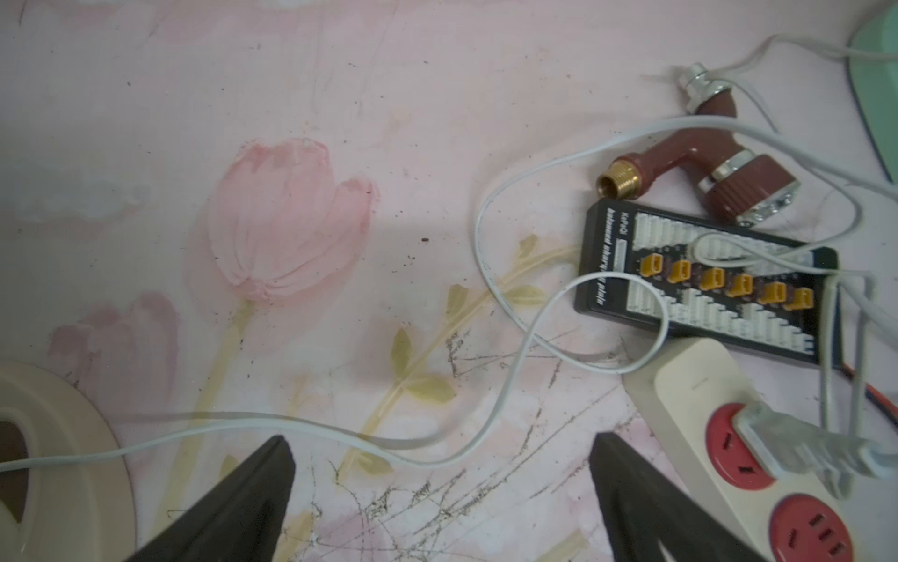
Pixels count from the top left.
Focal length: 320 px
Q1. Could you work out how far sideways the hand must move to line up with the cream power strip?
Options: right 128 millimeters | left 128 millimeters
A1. right 128 millimeters

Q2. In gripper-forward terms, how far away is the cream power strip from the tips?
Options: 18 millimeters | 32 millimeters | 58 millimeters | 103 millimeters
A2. 58 millimeters

